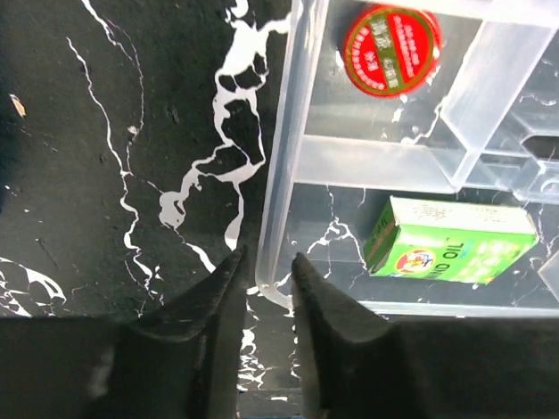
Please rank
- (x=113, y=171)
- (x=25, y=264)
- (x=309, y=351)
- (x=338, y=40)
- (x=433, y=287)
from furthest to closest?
(x=433, y=287)
(x=25, y=264)
(x=113, y=171)
(x=338, y=40)
(x=309, y=351)

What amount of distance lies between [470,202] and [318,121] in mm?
78

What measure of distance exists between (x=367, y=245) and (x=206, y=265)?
0.077 meters

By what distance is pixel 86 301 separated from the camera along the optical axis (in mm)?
186

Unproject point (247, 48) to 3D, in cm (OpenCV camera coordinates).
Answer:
(-1.0, -4.9, 10.5)

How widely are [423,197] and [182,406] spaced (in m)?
0.120

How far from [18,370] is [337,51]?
0.352ft

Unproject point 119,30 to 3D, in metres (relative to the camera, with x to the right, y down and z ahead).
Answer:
(-0.047, -0.052, 0.101)

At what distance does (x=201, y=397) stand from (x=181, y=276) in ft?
0.376

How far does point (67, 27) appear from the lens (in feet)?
0.326

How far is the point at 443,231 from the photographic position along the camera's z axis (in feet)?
0.422

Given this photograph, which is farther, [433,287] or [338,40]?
[433,287]

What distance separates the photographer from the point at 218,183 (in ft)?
0.453

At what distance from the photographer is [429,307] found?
20.0 cm

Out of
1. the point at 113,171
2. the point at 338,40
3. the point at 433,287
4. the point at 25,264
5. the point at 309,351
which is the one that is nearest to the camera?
the point at 309,351

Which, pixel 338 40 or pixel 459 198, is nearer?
pixel 338 40

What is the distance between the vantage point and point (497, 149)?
0.409ft

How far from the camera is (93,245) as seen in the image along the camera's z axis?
0.519 feet

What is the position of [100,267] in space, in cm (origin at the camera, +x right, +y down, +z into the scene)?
(-8.8, 2.9, 16.8)

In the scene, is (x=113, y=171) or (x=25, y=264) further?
(x=25, y=264)

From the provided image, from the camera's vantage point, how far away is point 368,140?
0.128m

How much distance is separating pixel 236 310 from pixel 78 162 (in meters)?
0.081

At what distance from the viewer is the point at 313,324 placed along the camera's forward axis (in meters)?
0.074
